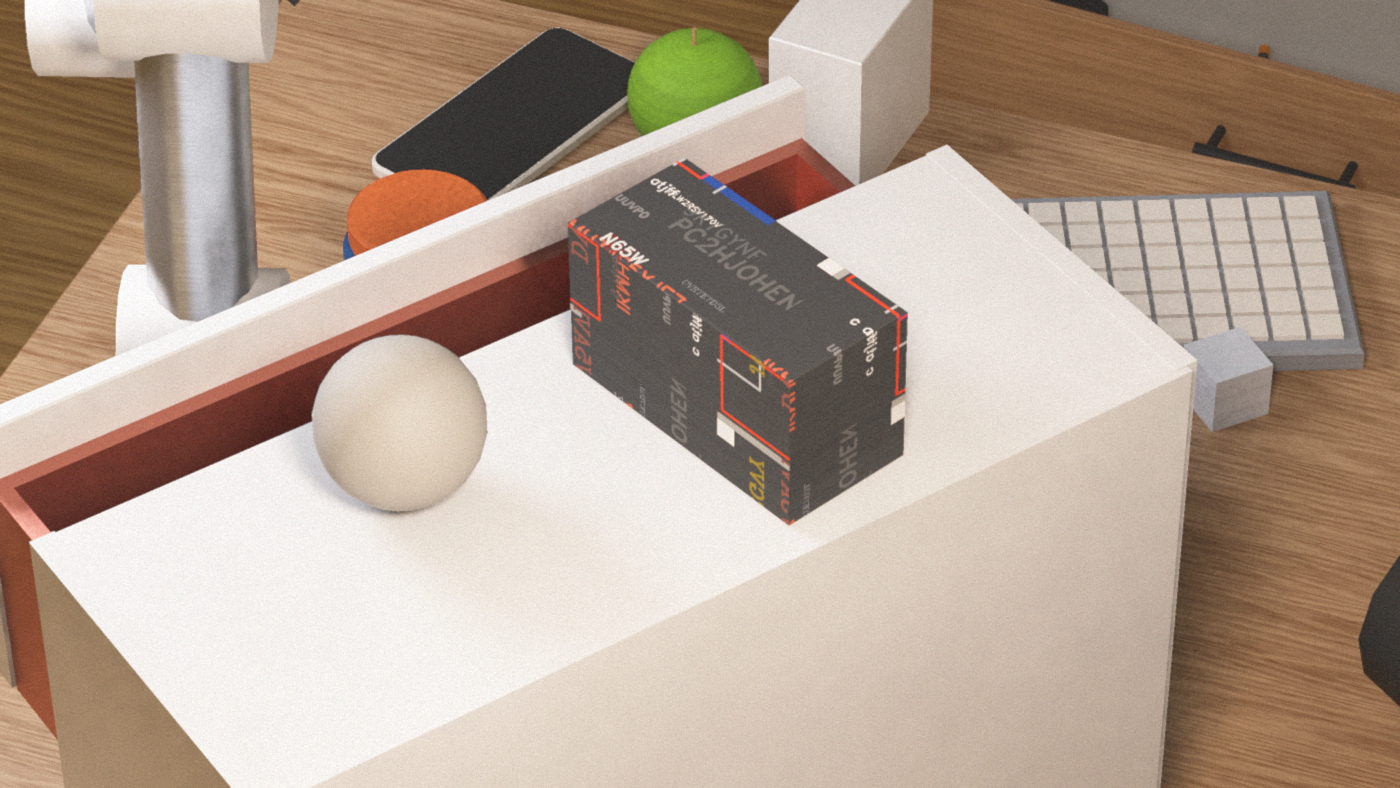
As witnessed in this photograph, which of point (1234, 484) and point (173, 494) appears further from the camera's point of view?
point (1234, 484)

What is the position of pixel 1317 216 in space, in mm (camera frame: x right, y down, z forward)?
(320, -92, 2347)

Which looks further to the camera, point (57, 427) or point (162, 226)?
point (162, 226)

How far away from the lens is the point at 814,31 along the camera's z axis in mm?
2340

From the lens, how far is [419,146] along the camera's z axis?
2.409 meters

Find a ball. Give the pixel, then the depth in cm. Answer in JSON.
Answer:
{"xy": [399, 423], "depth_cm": 168.9}

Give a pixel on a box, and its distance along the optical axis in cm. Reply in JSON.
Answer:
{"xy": [738, 339], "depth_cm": 169.5}

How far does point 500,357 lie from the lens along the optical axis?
1802mm

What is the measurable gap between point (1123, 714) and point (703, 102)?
572 millimetres

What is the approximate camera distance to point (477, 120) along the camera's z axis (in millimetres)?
2425

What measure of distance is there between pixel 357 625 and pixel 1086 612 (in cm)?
32.5

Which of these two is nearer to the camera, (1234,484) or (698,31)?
(1234,484)

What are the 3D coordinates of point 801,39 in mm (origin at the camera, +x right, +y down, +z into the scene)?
(52, -183, 2335)

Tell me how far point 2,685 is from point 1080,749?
1.747ft

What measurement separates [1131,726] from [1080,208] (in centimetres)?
50.0

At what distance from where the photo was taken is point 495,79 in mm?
2452

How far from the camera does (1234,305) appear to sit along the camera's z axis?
7.520 feet

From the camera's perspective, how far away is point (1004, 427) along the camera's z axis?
176.8 cm

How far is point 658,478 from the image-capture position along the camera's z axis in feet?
5.733
